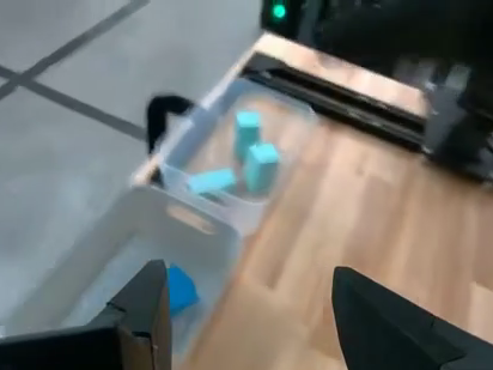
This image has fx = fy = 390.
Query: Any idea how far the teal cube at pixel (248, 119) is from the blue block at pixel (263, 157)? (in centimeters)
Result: approx. 6.9 cm
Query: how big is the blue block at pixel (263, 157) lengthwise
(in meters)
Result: approx. 0.066 m
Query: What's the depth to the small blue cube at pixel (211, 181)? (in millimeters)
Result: approx. 500 mm
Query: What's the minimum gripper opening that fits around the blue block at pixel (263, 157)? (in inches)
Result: approx. 1.6 in
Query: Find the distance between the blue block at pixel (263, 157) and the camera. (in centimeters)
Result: approx. 47.2 cm
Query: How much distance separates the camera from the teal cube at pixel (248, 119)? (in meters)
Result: approx. 0.508 m
